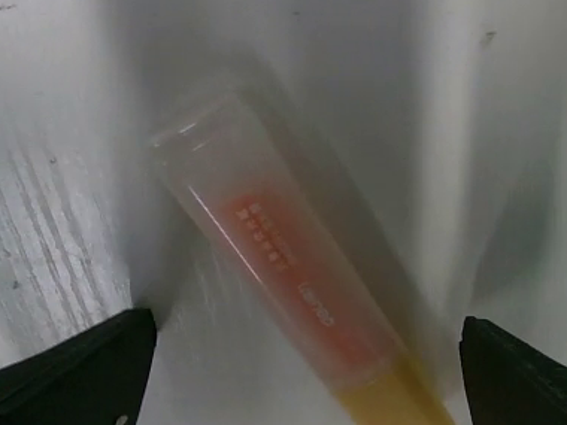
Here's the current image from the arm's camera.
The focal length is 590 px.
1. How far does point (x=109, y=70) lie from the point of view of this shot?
12.2 cm
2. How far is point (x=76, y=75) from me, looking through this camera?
12.2 cm
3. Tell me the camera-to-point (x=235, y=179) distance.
12.4 cm
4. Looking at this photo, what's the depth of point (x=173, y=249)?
14.3 cm
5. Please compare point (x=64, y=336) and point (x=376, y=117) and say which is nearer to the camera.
point (x=376, y=117)
